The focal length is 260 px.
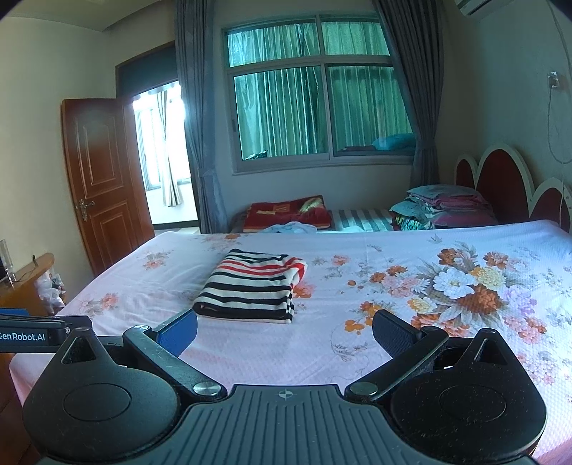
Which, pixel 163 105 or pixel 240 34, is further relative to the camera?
pixel 163 105

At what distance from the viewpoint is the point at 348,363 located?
41.0 cm

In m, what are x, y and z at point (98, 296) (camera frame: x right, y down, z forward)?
(-0.536, 0.141, 0.626)

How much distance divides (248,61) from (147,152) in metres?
2.699

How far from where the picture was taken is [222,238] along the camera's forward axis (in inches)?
39.06

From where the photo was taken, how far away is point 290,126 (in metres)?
2.225

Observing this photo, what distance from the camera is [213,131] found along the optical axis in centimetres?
210.0

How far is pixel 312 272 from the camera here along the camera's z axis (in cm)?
72.5

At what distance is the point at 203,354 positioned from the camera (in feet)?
1.483

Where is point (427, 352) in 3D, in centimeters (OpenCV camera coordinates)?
(4.4, 3.3, 7.0)

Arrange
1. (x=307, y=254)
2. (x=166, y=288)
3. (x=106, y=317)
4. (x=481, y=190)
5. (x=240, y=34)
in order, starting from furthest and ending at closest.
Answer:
(x=240, y=34)
(x=481, y=190)
(x=307, y=254)
(x=166, y=288)
(x=106, y=317)

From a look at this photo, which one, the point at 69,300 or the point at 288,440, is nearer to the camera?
the point at 288,440

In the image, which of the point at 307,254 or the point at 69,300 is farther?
the point at 69,300

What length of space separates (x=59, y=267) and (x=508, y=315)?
2.692 meters

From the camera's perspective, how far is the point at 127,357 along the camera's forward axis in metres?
0.075

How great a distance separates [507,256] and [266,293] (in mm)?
761

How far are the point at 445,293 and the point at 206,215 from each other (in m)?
2.101

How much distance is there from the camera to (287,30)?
1.832 metres

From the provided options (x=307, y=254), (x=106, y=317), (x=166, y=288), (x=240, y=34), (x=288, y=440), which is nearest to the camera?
(x=288, y=440)

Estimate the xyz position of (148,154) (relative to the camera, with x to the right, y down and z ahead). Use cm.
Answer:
(-227.6, -155.4, 384.9)

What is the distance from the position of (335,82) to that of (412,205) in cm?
134.9

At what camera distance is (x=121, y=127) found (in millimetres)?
2192

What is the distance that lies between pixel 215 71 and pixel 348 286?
224.3 cm
